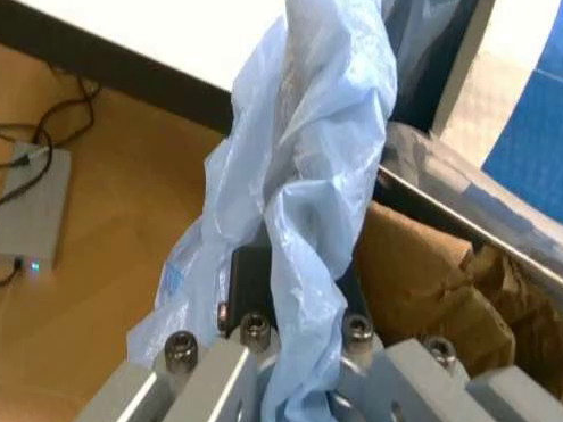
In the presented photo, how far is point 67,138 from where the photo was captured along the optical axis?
3.418 ft

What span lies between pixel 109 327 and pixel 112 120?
51.0cm

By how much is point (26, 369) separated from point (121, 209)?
14.97 inches

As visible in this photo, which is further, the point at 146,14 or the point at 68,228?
the point at 68,228

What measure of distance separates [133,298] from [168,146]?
41.1 cm

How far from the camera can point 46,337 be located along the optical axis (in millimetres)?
807

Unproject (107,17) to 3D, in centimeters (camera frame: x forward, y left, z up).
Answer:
(22.0, 10.5, 8.7)

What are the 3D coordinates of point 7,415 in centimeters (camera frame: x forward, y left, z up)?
(71.6, 57.2, -32.0)

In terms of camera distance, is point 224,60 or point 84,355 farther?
point 84,355

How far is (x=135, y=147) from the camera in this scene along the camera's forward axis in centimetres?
112.5

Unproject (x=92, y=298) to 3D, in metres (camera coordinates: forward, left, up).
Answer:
(0.884, 0.470, -0.163)

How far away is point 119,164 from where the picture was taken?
107.6 cm

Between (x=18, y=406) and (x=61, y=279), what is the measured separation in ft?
0.769

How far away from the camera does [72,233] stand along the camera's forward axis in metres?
0.932

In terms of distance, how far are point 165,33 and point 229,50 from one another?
0.129 ft

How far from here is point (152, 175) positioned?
1.107 metres

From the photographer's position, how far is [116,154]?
108.8 centimetres

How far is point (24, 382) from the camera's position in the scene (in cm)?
75.3

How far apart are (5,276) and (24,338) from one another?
0.125 metres

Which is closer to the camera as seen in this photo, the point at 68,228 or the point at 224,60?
the point at 224,60

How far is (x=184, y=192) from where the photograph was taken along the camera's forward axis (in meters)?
1.126
